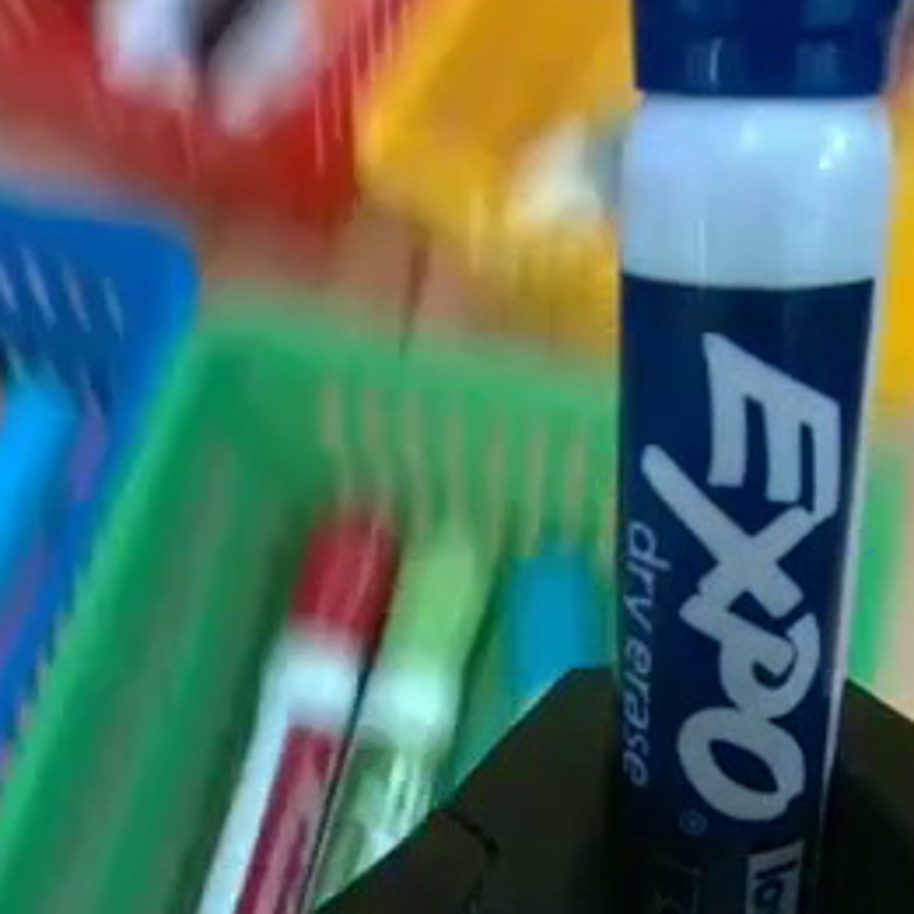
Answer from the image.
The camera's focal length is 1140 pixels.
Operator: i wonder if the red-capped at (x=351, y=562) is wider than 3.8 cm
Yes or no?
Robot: no
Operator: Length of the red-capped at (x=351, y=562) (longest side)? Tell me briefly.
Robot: Best guess, 2.3 cm.
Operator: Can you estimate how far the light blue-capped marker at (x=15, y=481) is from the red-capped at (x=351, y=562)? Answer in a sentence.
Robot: I get 6.2 cm.
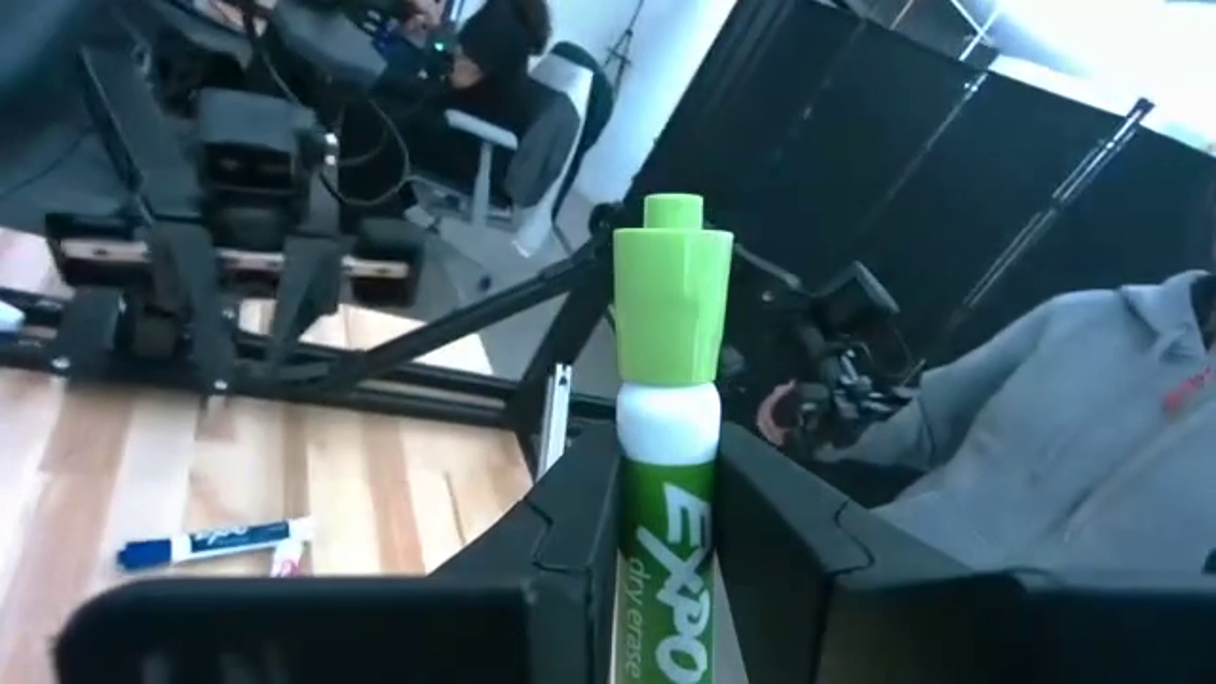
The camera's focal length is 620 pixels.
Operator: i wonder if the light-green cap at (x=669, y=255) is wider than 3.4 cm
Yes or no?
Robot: no
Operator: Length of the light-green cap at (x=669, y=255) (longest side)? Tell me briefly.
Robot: Best guess, 2.7 cm.
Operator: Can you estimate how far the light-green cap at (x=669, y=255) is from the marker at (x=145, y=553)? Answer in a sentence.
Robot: I get 47.2 cm.
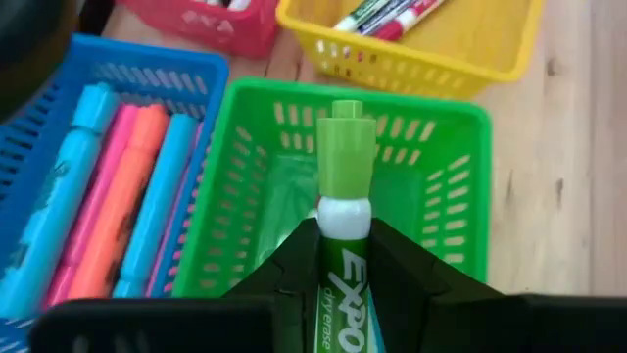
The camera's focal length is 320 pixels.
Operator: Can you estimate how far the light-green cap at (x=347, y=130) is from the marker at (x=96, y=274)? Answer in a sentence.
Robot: I get 15.0 cm.
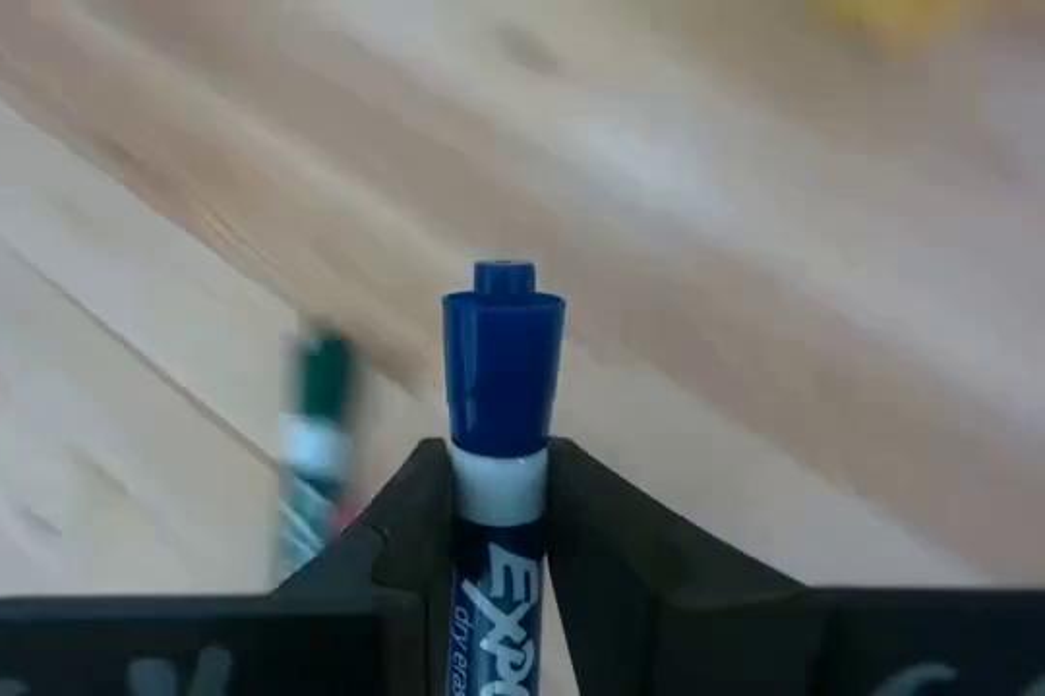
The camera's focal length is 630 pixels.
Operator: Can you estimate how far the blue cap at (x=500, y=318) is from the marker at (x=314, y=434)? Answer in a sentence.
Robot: I get 11.6 cm.
